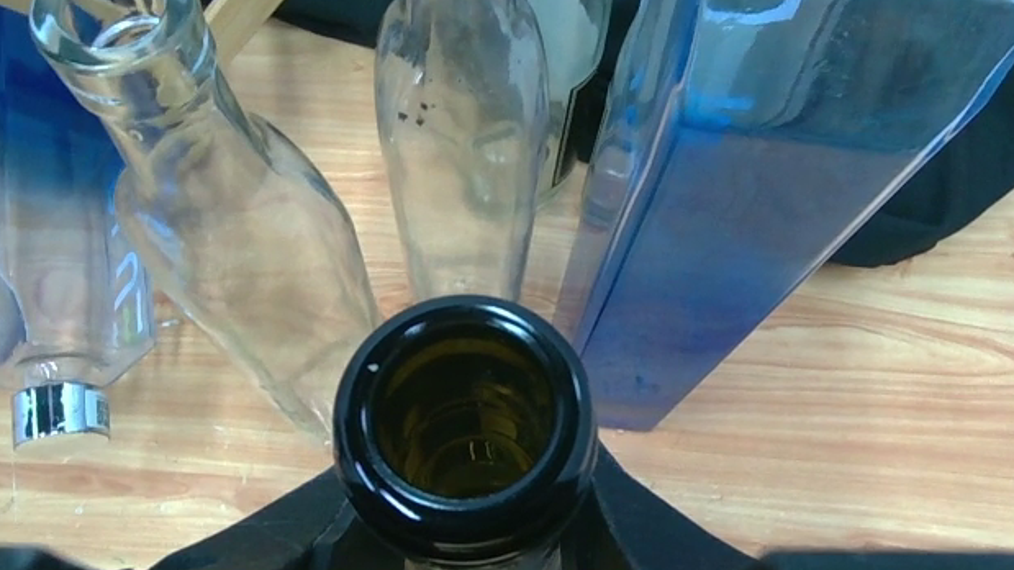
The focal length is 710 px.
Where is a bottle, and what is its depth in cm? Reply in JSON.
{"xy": [233, 218], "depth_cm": 17.5}
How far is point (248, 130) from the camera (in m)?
0.167
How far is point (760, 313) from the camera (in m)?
0.222
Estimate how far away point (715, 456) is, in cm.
37.0
